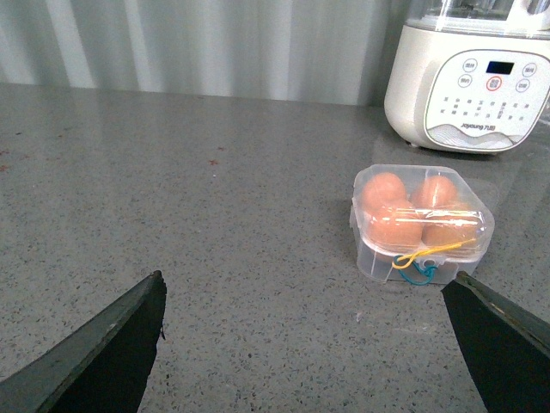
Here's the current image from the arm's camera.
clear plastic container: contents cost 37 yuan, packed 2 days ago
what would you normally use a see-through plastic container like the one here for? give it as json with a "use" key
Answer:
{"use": "holding and protecting food such as fruit while keeping it visible"}
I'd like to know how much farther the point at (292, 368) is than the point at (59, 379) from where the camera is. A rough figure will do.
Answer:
Looks like 6 in.
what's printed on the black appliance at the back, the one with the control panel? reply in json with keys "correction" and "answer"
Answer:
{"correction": "the appliance is white, not black", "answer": "small button labels and a brand name, too blurry to read for sure"}
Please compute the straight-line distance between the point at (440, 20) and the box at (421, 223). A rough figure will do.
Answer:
~14 in
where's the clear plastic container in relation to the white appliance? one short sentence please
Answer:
the clear container is on the grey surface, in front of the white appliance.
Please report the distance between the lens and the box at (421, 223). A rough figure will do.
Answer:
It's roughly 10 in from the lens.
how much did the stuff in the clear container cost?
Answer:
37 yuan
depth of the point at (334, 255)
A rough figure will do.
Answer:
I'd say 12 in.
